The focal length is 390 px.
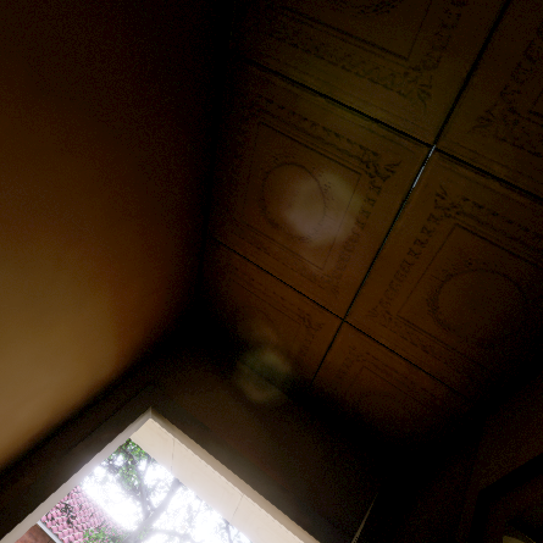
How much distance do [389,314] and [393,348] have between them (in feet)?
0.71

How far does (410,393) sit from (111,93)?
198cm

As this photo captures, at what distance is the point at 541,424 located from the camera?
1334mm

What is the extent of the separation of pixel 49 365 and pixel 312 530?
5.44ft

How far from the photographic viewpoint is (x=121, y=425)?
2334 mm

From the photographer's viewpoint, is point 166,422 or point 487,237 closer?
point 487,237

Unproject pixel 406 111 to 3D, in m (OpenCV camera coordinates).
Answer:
(0.51, -0.60, 1.51)

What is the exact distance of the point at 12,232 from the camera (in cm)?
140

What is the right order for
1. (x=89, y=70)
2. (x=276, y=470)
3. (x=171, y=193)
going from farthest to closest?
(x=276, y=470)
(x=171, y=193)
(x=89, y=70)

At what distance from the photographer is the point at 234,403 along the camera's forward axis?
2607mm

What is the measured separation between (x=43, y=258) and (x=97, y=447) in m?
1.25

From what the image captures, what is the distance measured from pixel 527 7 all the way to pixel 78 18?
1.33 meters

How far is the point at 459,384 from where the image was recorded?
1.90m

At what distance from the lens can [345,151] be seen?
171cm

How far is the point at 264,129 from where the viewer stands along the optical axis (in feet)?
6.23

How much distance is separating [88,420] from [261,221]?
5.17 ft

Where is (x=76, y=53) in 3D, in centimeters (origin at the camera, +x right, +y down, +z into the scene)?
(-59, -66, 129)

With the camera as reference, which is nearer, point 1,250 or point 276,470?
point 1,250

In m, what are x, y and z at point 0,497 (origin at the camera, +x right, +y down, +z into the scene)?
(-1.37, 1.15, 1.95)

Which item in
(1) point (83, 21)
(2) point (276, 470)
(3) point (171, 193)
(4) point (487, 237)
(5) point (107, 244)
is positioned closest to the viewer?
(1) point (83, 21)

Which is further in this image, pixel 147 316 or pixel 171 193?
pixel 147 316

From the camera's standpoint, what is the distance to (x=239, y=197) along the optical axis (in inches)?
85.5

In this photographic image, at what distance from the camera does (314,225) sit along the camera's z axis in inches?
77.7
